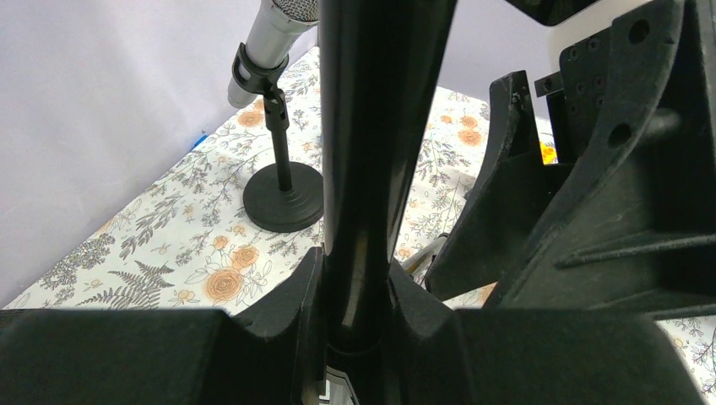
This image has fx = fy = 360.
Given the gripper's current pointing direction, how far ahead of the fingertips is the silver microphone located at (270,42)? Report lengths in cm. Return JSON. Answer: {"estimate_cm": 19.5}
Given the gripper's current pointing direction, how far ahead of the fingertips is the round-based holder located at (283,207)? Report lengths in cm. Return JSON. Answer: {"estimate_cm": 21.2}
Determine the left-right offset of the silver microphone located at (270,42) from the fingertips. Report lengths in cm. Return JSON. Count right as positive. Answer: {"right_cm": -6.7}
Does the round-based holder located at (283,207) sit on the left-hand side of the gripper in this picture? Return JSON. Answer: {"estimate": true}
